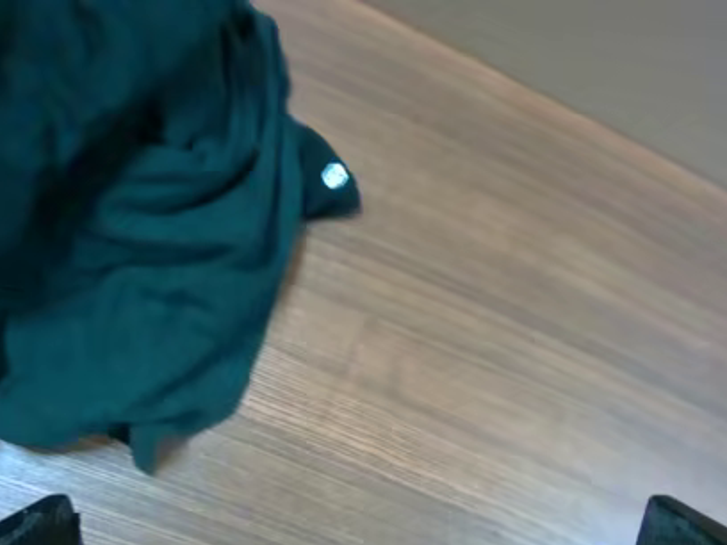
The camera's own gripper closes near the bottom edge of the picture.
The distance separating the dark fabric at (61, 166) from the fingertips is 29.1 centimeters.
